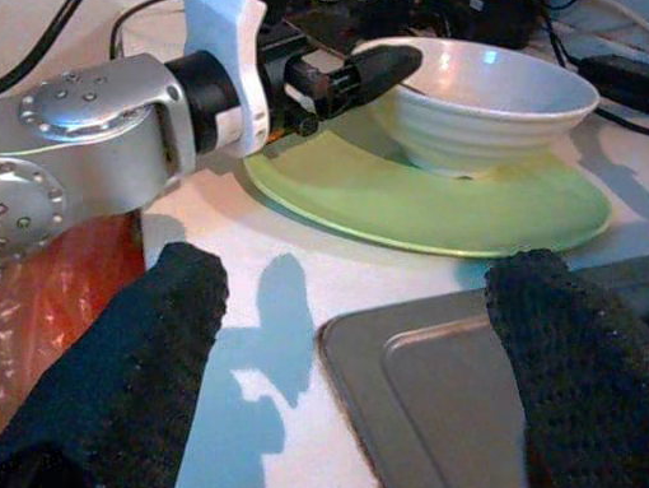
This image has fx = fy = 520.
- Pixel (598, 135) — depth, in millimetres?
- 439 mm
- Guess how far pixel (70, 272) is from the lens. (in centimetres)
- 41.3 cm
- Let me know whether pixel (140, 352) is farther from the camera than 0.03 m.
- yes
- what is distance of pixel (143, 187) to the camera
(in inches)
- 8.8 in
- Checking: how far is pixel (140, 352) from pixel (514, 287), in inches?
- 2.5 in
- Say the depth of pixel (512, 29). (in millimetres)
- 627 mm
